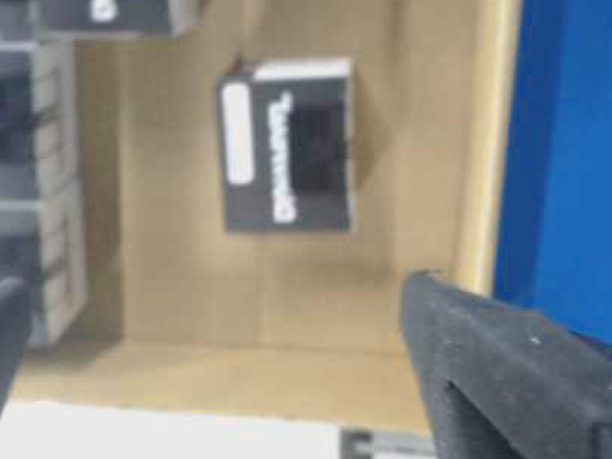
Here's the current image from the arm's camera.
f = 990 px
Q1. 10 centimetres of clearance, enough for the box at (285, 109)? Yes or no?
A1. yes

